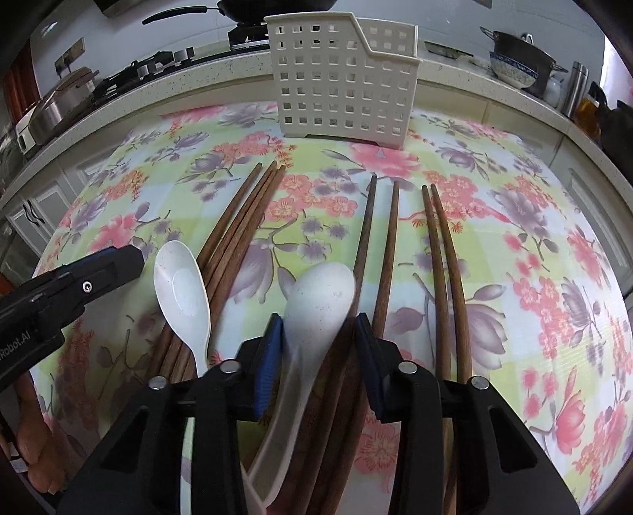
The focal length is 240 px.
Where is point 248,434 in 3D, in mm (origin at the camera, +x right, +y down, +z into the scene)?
(-35, 86, 96)

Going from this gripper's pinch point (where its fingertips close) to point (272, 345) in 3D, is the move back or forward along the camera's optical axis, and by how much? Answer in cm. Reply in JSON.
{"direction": "back", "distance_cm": 3.2}

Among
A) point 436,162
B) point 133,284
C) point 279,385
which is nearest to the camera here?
point 279,385

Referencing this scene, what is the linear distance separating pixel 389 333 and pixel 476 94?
466 mm

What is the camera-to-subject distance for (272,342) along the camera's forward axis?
0.10 meters

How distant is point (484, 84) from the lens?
0.887 ft

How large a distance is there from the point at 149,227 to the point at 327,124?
0.681 feet

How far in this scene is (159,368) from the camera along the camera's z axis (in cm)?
11.2

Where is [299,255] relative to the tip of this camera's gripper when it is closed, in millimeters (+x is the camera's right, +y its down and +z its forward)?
(-13, -41, 30)

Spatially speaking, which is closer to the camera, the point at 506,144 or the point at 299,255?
the point at 299,255

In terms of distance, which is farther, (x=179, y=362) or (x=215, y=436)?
(x=179, y=362)

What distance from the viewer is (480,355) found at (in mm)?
115

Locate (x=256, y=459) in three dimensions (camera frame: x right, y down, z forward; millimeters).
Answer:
(-29, 94, 85)

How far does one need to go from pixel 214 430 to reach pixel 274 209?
6.32 inches

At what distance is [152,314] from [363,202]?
17.7 centimetres

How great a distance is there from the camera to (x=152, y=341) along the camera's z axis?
12.4cm

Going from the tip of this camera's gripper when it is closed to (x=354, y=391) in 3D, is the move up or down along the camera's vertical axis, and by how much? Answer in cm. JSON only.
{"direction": "down", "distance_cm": 2.8}

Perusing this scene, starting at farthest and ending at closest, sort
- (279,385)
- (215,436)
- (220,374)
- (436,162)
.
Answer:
(436,162)
(279,385)
(220,374)
(215,436)

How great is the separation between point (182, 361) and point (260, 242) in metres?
0.09

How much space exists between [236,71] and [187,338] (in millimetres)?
372

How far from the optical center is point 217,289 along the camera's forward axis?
0.468 feet

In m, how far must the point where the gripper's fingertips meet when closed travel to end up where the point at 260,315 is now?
0.04

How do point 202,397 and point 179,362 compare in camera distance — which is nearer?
point 202,397

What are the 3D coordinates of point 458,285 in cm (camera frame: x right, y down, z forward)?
(9.0, 1.5, 13.8)

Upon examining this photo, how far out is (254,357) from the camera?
0.09 m

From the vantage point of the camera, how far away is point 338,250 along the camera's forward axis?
6.33 inches

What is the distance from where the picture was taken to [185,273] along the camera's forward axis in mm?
125
